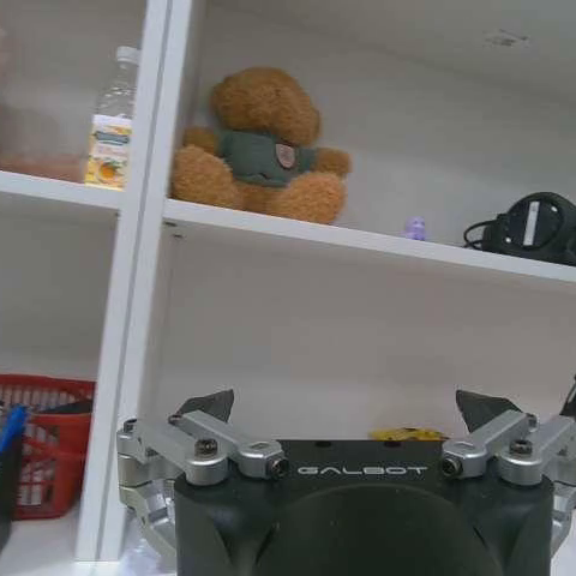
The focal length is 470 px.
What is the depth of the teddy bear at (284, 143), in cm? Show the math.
True size: about 20.5 cm
Edges: (191, 128), (347, 154)
Size in pixels = sqrt((347 - 191)^2 + (154 - 128)^2) = 158 px
Depth = focal length * true size / size in pixels = 470 * 20.5 / 158 = 61.0 cm
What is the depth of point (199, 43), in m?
0.625
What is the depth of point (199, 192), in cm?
48.0
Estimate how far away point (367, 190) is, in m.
0.751
